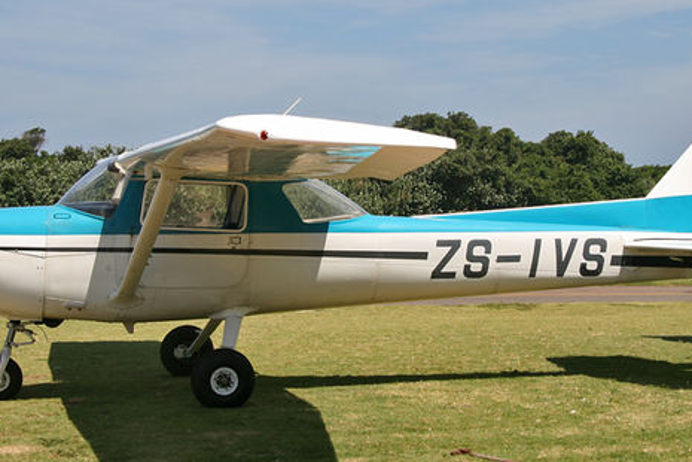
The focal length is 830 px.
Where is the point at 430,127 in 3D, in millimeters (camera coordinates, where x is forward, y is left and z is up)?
(78378, -8019, 9774)

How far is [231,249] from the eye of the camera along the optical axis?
8.38 m

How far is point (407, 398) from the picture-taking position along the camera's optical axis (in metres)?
8.31

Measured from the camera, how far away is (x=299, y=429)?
7073 mm

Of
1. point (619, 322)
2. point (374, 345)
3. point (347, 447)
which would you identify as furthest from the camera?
point (619, 322)

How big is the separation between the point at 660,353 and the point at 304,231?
209 inches

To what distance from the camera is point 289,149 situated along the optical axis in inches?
253

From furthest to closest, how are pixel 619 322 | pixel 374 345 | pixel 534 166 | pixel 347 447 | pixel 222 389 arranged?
pixel 534 166, pixel 619 322, pixel 374 345, pixel 222 389, pixel 347 447

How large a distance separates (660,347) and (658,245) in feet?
9.20

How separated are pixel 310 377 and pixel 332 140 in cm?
477

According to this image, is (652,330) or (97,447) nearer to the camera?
(97,447)

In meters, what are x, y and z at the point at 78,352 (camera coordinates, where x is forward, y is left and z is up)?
(11.20, 3.60, -1.63)

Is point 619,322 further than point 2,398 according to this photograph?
Yes

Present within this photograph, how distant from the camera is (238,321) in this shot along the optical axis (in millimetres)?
8406

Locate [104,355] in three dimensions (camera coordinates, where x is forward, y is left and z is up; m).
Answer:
(11.04, 3.19, -1.65)

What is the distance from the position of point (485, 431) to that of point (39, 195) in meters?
41.9

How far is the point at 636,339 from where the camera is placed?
12.2 metres

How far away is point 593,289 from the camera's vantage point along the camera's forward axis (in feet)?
80.8

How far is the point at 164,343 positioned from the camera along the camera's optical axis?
32.3 feet

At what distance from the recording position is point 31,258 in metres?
8.00

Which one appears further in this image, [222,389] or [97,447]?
[222,389]

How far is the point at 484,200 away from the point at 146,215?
46.3 m

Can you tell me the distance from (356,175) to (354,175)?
2cm
